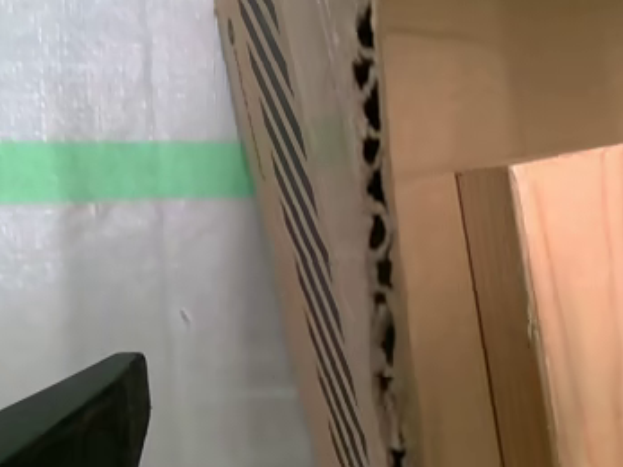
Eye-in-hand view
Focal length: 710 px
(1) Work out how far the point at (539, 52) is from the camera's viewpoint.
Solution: The depth is 0.256m.
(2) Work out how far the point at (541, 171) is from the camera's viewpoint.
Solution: The depth is 0.208m.
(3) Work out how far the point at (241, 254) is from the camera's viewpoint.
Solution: The depth is 0.232m.
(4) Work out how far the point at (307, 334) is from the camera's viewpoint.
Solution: The depth is 0.193m.
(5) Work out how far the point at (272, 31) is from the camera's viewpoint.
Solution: The depth is 0.165m.
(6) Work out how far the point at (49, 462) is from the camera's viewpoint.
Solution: The depth is 0.077m.
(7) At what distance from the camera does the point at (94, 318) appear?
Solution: Looks like 0.219m.
